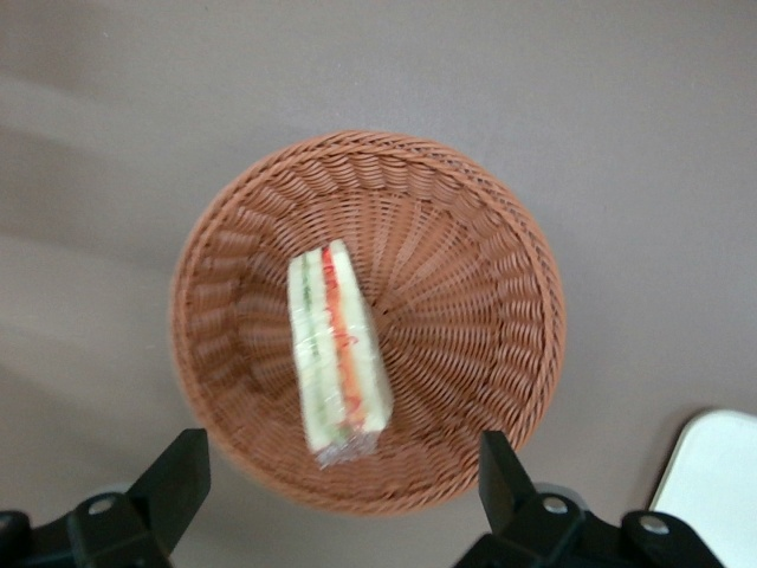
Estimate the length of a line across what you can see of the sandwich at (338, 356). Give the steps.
True span: about 15.4 cm
Edge pixels: (319, 248), (356, 458)
Span in the image = sqrt((356 - 319)^2 + (458 - 248)^2) = 213 px
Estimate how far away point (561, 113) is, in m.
0.36
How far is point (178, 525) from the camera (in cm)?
12.6
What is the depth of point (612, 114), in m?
0.36
